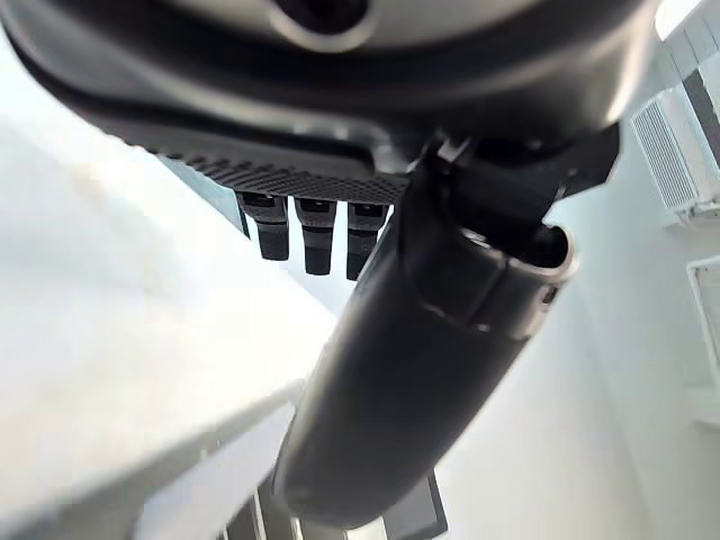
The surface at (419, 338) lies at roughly 6.2 centimeters from the camera.
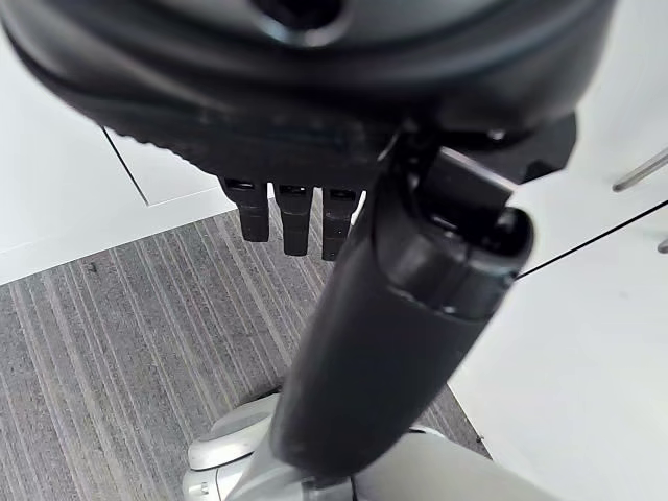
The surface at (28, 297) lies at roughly 57.5 centimeters from the camera.
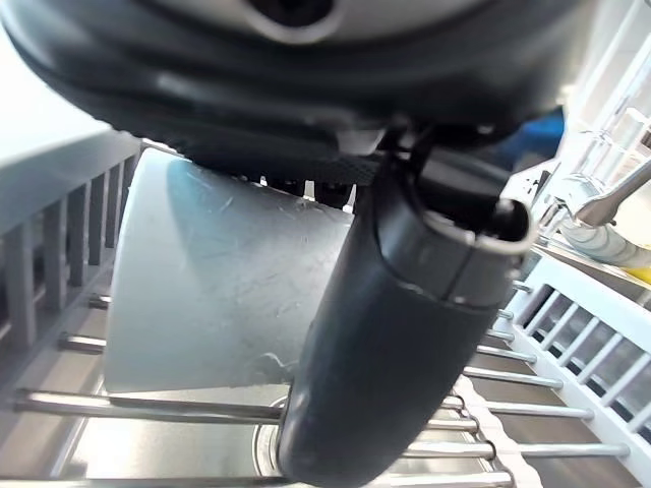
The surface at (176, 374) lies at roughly 8.3 centimeters from the camera.
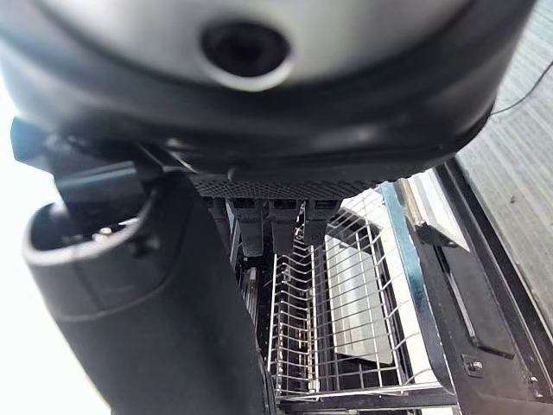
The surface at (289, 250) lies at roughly 17.1 centimeters from the camera.
